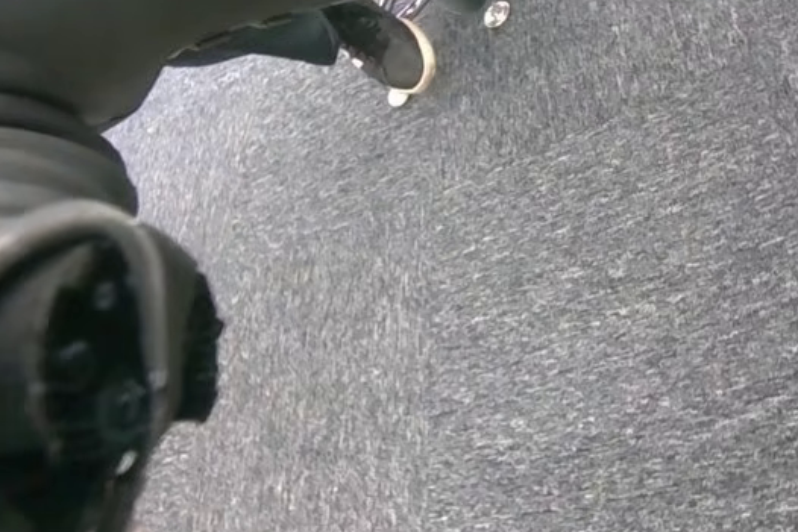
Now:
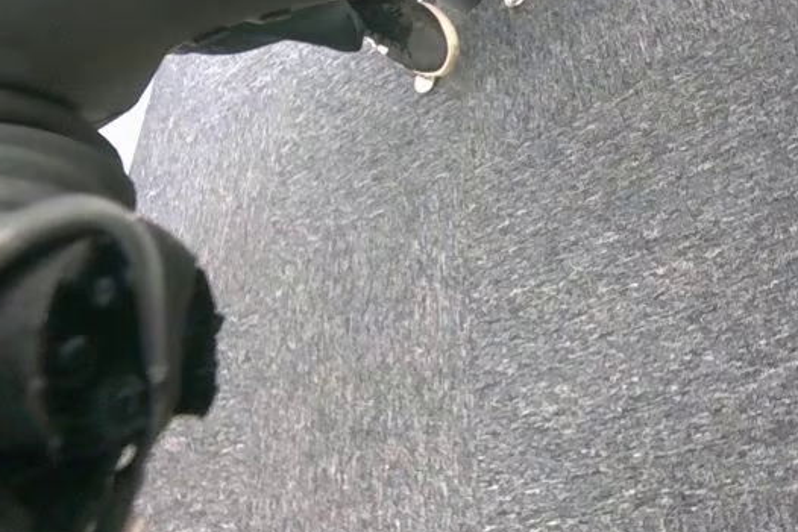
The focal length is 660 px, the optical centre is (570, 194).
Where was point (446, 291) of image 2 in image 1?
[407, 313]
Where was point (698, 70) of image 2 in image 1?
[673, 111]
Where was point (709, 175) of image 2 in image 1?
[676, 218]
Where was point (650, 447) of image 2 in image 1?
[602, 489]
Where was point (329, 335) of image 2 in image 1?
[285, 348]
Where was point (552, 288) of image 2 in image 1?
[514, 319]
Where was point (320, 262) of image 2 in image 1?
[280, 272]
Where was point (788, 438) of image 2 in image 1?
[738, 491]
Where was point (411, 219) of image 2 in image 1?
[376, 235]
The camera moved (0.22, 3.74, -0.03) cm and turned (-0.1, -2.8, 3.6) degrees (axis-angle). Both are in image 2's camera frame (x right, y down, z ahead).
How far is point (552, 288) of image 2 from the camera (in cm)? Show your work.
Match in image 1: (514, 319)
Lens distortion: small
Without the rotation = (514, 319) rotated by (0.1, 2.8, -3.6) degrees = (554, 320)
Parallax in y = 320 − 288 = 32 px
Pixels from centre = 320 − 194 = 126 px
Depth = (focal length × move down − pixels from centre × move ahead) / parallax = (660 × 3.74 − 126 × (-0.03)) / 32 = (2468.4 − (-3.78)) / 32 = 2472.18 / 32 = 77.3 cm
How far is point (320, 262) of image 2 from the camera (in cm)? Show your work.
Match in image 1: (280, 272)
Lens distortion: small
Without the rotation = (280, 272) rotated by (0.1, 2.8, -3.6) degrees = (323, 286)
Parallax in y = 286 − 262 = 24 px
Pixels from centre = 286 − 194 = 92 px
Depth = (focal length × move down − pixels from centre × move ahead) / parallax = (660 × 3.74 − 92 × (-0.03)) / 24 = (2468.4 − (-2.76)) / 24 = 2471.16 / 24 = 103.0 cm
